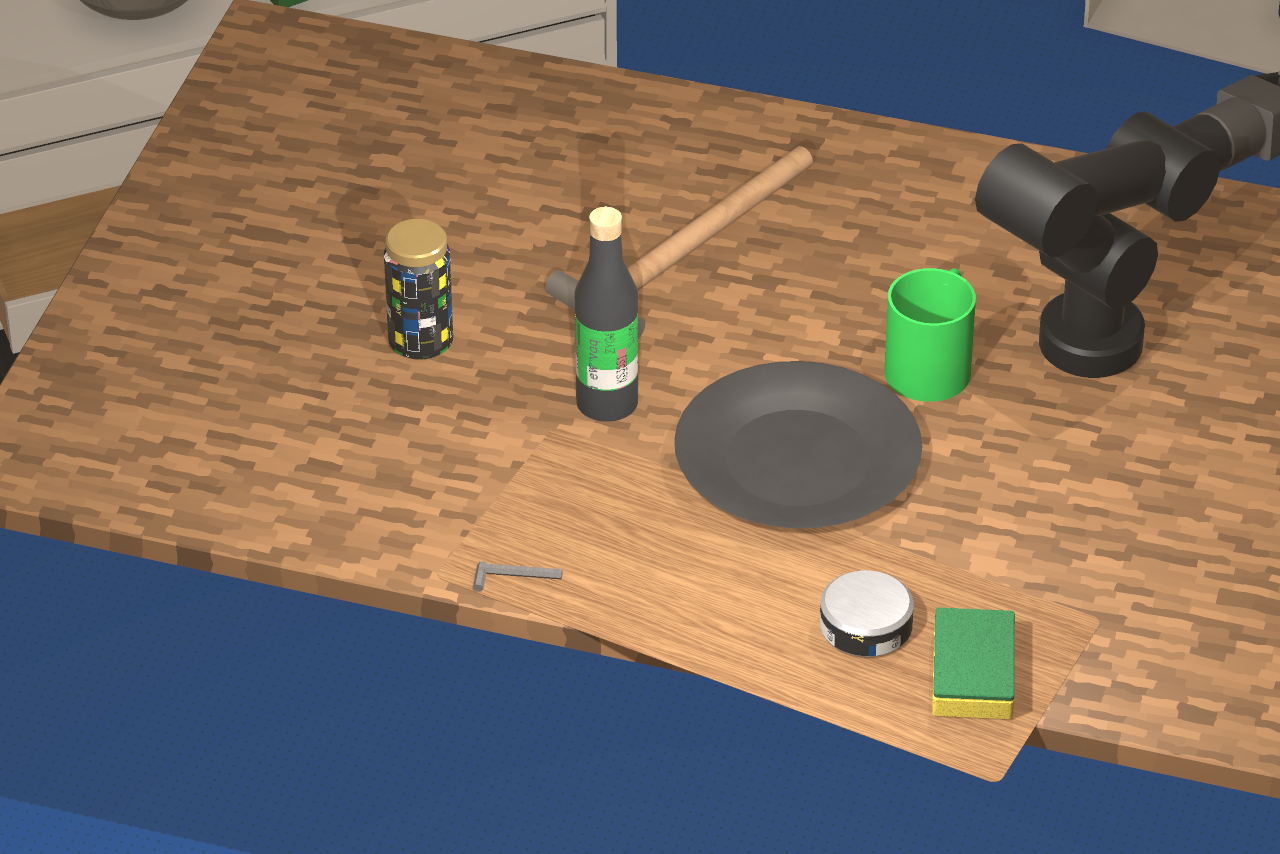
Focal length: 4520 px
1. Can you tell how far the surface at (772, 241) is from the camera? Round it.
455 centimeters
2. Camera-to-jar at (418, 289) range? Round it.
435 centimeters
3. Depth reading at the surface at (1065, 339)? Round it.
439 centimeters
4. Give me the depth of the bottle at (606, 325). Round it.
427 centimeters
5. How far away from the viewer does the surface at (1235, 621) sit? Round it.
415 centimeters
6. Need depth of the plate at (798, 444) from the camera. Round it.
432 centimeters
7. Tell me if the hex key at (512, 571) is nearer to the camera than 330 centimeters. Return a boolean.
false
